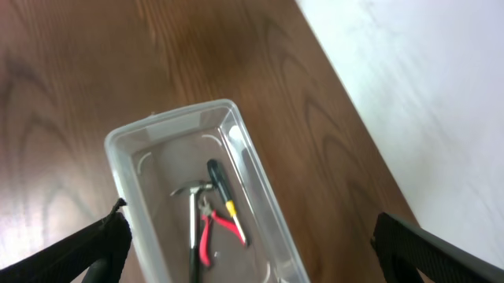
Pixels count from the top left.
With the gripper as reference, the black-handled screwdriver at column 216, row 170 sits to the left.
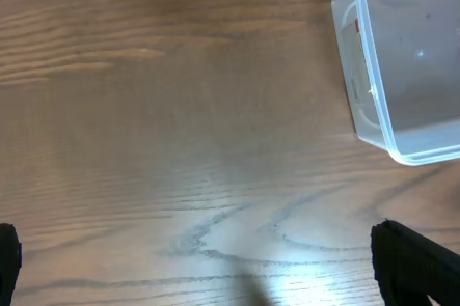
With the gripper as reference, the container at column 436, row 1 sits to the right.
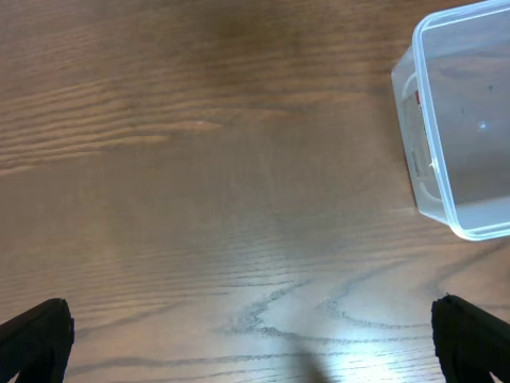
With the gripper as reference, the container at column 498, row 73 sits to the right.
